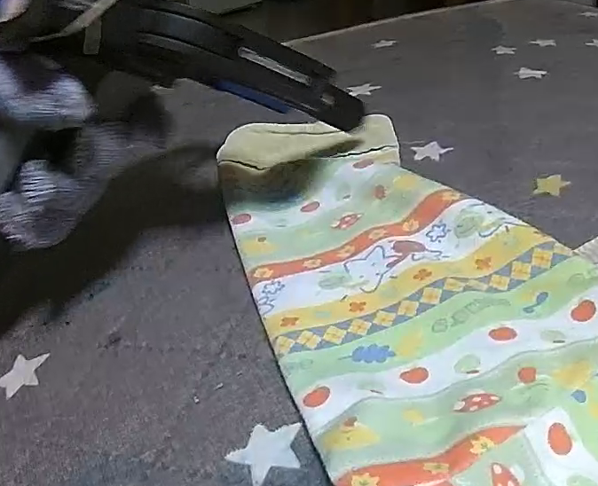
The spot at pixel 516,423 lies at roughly eighteen centimetres from the camera.
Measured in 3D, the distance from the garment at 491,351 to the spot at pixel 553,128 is twenty-one centimetres.
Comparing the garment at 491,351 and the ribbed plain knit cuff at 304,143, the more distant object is the ribbed plain knit cuff.
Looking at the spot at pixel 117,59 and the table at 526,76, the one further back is the table at 526,76.
